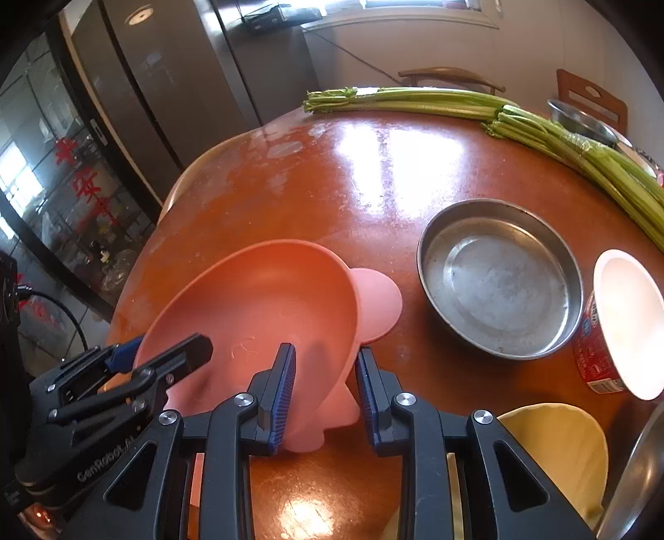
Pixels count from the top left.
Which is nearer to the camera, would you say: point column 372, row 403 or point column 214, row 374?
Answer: point column 372, row 403
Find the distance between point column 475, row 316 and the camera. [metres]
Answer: 0.152
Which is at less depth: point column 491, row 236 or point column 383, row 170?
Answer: point column 491, row 236
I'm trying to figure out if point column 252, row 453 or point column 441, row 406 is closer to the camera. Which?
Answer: point column 252, row 453
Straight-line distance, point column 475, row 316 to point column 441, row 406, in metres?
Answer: 0.065
